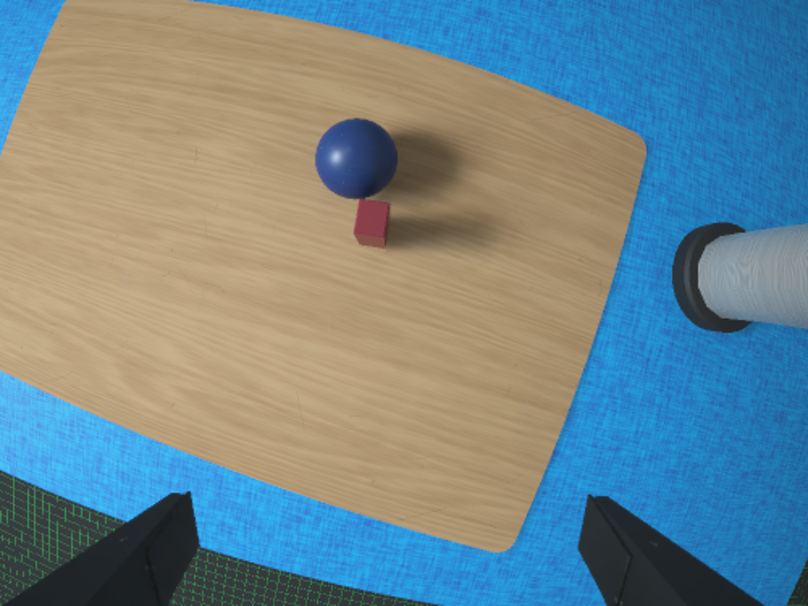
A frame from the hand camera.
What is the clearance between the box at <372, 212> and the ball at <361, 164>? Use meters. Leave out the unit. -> 0.008
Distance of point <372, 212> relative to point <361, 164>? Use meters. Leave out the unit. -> 0.037
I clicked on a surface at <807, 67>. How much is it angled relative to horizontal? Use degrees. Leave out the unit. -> 0
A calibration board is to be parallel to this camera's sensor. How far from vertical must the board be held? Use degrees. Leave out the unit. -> 88
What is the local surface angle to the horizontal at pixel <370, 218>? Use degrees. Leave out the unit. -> 0
